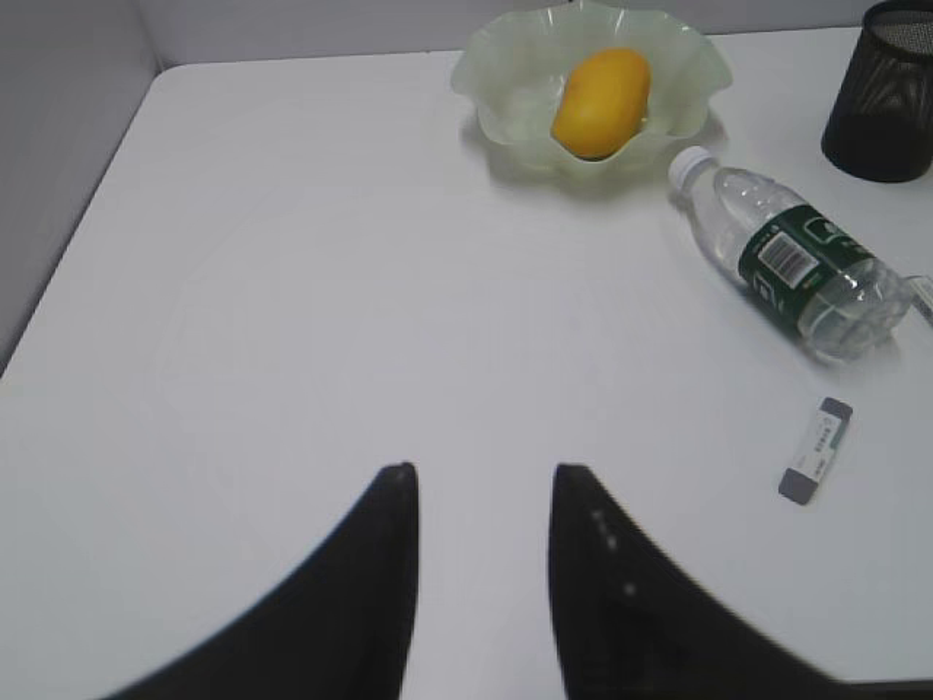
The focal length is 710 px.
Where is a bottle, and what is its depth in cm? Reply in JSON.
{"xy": [766, 239], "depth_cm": 43.0}
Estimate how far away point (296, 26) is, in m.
0.67
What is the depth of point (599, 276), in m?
0.48
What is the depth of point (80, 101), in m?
0.56
